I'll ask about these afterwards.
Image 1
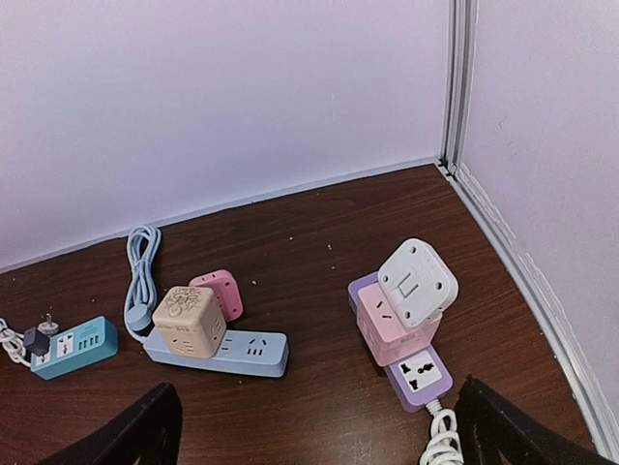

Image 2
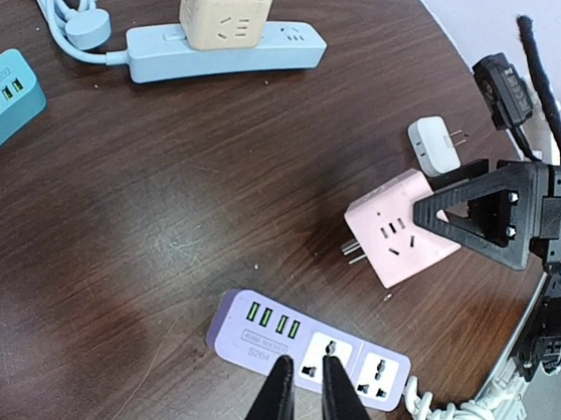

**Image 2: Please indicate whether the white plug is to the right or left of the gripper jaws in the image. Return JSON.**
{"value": "right"}

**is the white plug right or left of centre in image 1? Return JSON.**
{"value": "right"}

